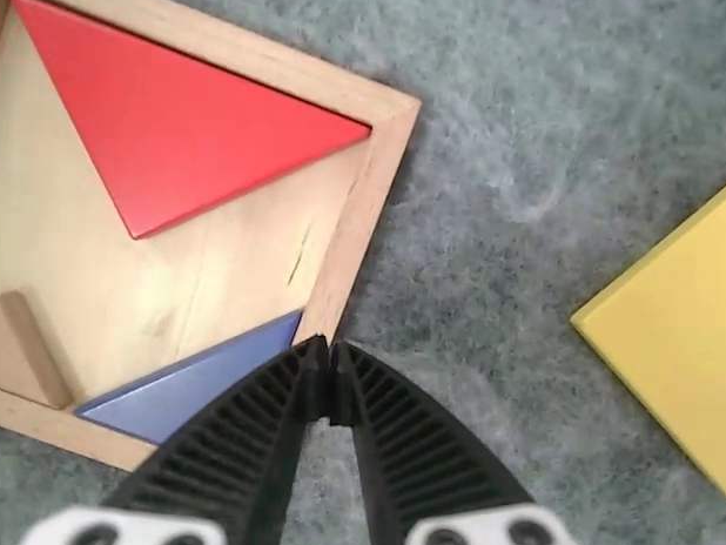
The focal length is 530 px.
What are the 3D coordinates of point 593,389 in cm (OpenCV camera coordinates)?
(6.7, 3.4, 15.5)

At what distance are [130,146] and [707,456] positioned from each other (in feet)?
0.591

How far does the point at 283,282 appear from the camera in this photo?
15.1cm

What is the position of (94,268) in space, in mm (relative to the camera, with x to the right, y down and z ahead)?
(-75, -1, 151)

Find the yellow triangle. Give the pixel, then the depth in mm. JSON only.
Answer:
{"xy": [677, 347], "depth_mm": 147}

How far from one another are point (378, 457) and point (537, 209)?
0.294 ft

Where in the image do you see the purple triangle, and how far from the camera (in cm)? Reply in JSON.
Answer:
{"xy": [194, 384], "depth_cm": 15.1}

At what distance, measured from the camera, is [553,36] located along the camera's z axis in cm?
14.7

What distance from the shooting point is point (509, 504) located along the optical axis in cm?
8.1

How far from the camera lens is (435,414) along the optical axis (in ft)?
0.335

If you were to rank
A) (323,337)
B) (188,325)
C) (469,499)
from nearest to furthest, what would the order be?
(469,499) → (323,337) → (188,325)

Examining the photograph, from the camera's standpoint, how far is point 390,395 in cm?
10.8

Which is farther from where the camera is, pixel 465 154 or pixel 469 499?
pixel 465 154

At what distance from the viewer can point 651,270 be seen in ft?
0.479

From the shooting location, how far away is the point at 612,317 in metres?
0.147

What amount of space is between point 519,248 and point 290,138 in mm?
71

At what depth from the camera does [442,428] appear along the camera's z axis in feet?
0.324

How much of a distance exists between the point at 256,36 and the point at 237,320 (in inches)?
3.02
